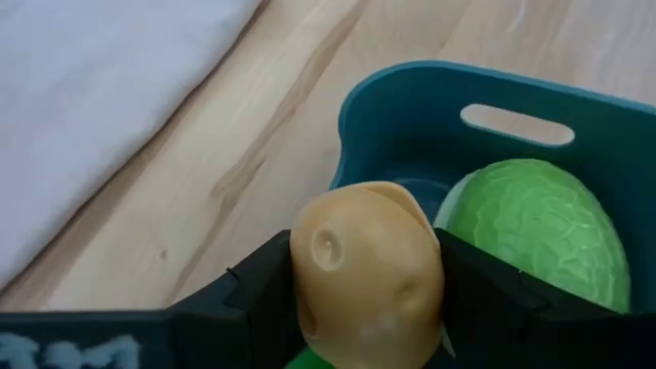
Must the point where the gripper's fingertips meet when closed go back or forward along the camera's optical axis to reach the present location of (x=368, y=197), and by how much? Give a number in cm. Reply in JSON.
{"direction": "back", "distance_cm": 2.6}

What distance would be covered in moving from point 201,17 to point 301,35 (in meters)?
0.049

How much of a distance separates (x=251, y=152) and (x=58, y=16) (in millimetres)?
119

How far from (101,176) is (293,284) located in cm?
11.3

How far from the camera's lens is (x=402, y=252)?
7.7 centimetres

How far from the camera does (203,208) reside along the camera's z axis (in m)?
0.149

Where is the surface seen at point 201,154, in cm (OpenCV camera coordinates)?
(-6.0, -1.5, 15.6)

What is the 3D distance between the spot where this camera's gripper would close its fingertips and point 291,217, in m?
0.047

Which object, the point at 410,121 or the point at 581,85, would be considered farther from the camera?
the point at 581,85

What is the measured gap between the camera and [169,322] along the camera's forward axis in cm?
3.5

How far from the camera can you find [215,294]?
0.063 m

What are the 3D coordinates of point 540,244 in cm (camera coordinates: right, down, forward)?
(5.6, 1.5, 8.8)

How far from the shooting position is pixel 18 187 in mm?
142

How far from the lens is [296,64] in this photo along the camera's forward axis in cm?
16.7

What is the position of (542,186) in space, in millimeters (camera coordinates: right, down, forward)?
(62, 0, 95)

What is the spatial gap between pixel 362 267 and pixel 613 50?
0.605ft

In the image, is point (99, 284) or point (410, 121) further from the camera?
point (99, 284)

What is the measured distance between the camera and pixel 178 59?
15.6 centimetres

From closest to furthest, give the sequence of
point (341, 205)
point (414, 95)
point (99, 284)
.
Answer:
point (341, 205) → point (414, 95) → point (99, 284)

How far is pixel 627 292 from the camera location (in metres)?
0.089

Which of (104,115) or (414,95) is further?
(104,115)

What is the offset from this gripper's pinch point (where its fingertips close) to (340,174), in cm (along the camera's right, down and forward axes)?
(-0.7, -2.2, 0.0)

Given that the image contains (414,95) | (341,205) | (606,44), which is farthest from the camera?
(606,44)

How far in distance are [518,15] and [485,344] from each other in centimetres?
17.3

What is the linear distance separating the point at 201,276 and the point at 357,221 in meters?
0.092

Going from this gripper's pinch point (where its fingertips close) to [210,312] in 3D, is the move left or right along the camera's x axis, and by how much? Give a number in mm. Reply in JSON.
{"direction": "left", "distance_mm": 31}

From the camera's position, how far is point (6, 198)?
0.140 meters
